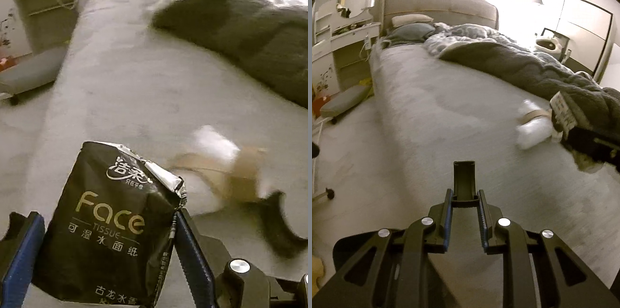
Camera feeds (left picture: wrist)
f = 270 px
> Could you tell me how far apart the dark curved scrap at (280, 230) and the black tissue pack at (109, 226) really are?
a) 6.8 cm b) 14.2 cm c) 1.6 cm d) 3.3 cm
b
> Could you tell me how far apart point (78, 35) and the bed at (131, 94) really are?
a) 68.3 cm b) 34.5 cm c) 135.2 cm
b
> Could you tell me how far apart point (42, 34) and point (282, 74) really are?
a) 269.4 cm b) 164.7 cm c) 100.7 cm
b
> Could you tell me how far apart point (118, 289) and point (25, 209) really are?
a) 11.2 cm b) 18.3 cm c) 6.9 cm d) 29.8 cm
b
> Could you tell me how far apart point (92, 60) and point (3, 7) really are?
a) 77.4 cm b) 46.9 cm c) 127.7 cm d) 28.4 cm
c
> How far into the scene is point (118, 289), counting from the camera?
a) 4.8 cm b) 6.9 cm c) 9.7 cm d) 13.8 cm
c
